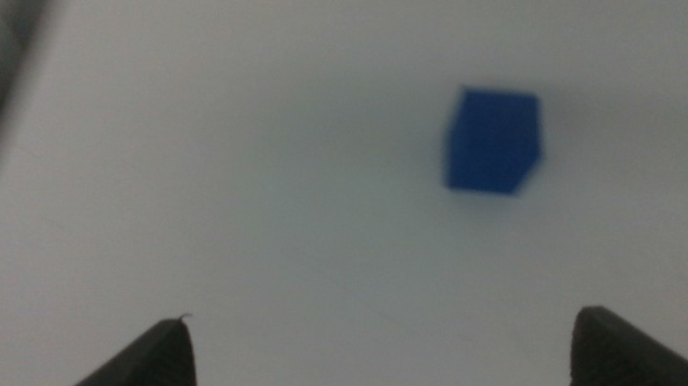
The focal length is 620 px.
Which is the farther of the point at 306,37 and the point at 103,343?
the point at 306,37

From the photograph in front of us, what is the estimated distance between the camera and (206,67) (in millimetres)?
471

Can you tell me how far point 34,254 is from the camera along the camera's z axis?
0.391m

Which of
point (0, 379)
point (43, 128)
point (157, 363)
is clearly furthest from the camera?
point (43, 128)

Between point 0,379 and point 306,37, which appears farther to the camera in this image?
point 306,37

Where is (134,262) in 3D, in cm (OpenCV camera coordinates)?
(-13.0, 4.3, 38.9)

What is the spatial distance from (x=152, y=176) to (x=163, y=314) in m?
0.097

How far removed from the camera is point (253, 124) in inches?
17.50

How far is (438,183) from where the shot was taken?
0.425 meters

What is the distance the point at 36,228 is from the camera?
39.9 centimetres

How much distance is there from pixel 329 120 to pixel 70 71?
0.640 feet

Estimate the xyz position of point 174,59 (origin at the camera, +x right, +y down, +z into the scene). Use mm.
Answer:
(-128, -101, 473)

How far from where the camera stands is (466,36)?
0.501 m

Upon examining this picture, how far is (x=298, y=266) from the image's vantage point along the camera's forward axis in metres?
0.390

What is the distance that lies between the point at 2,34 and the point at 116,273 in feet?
0.797

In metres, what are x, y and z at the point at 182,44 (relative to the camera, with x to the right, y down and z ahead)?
(-0.124, -0.114, 0.482)

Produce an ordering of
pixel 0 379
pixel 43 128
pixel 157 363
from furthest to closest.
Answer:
pixel 43 128 → pixel 0 379 → pixel 157 363

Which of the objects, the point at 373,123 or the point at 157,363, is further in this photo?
the point at 373,123

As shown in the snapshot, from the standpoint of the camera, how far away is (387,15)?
51.0 centimetres

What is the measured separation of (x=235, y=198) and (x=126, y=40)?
6.66 inches

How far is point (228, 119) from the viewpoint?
44.6 centimetres

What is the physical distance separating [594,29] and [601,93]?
71 mm

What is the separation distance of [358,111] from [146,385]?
37.1 cm
